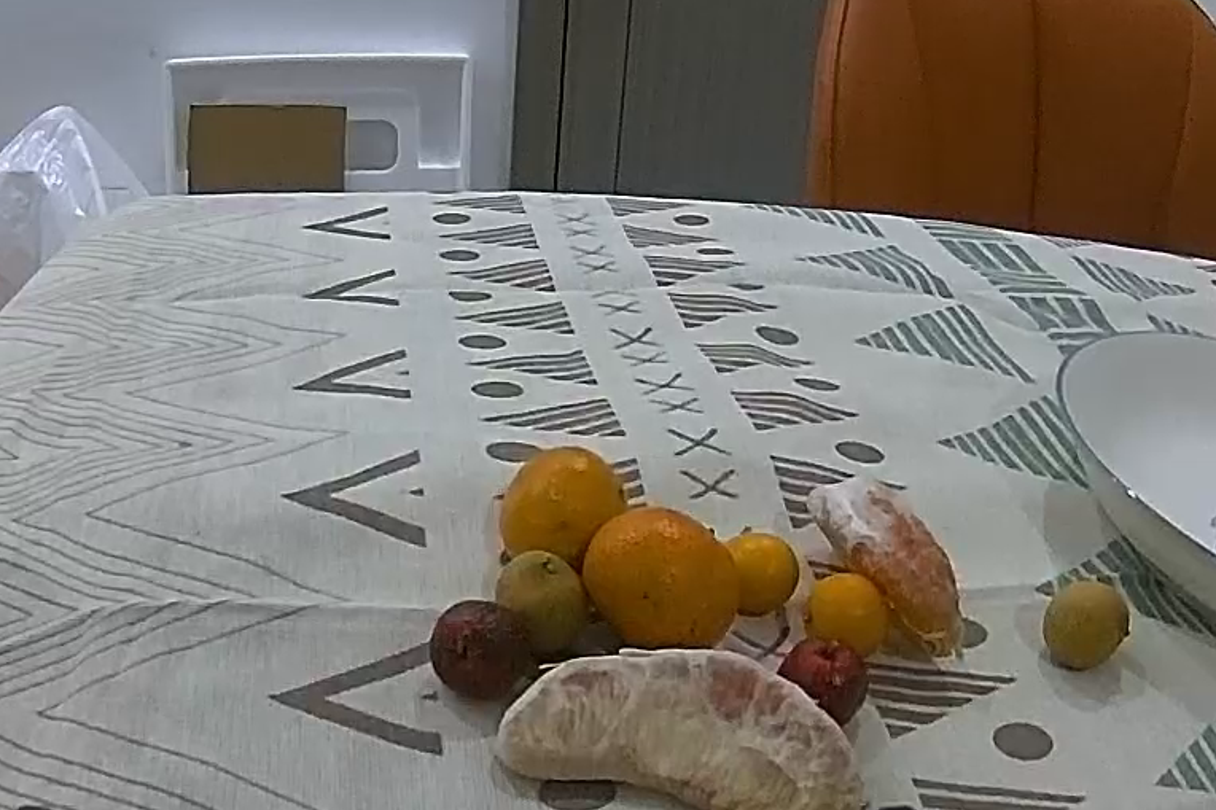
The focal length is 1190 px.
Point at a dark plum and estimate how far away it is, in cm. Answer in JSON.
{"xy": [478, 648], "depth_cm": 29.7}
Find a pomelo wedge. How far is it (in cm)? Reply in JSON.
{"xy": [677, 740], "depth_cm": 27.8}
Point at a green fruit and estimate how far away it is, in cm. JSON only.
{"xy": [543, 600], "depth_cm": 30.9}
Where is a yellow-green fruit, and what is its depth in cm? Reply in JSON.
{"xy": [1081, 623], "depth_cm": 31.2}
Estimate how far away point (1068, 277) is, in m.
0.57
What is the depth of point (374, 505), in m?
0.37
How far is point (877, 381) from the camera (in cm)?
45.1
